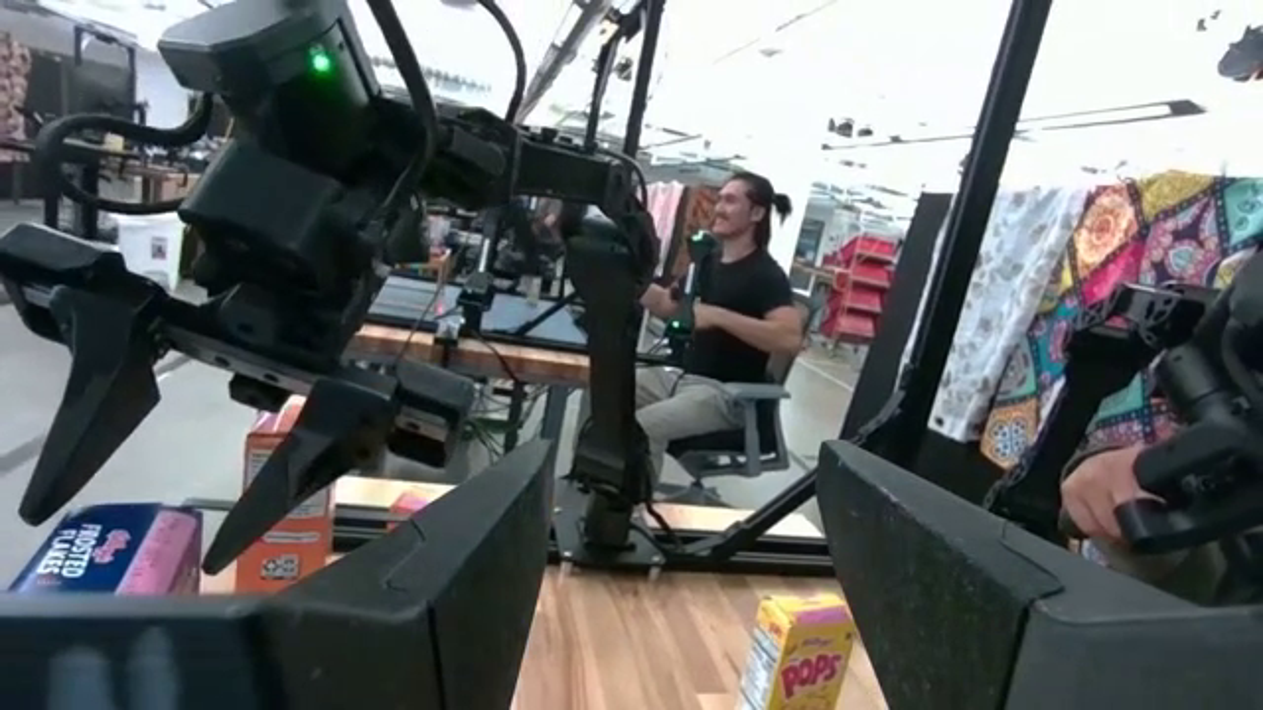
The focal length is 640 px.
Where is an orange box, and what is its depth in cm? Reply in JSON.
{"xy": [287, 555], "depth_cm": 32.6}
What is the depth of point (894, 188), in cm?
500.8
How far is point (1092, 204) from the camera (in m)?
2.269
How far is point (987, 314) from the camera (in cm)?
309.2
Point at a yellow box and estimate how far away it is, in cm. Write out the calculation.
Position in the image: (804, 630)
Opposite edges: (750, 651), (851, 651)
Apparent span = 851 - 750 = 101 px
Physical span ≈ 8.6 cm
Depth = focal length * physical span / apparent span = 640 * 8.6 / 101 = 54.5 cm
